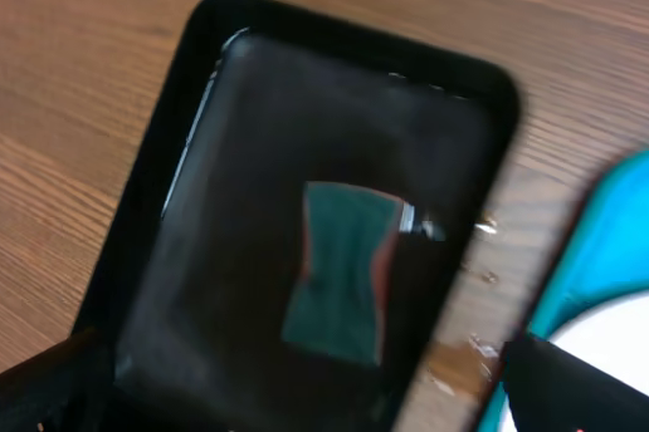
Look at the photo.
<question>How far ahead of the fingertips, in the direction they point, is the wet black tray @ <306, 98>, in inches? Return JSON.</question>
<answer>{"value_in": 7.3}</answer>
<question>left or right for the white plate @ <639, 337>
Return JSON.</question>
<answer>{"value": "right"}</answer>
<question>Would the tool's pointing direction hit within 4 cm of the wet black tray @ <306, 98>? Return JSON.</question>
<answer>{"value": true}</answer>
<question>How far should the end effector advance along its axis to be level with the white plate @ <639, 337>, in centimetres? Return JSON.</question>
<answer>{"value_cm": 8.0}</answer>
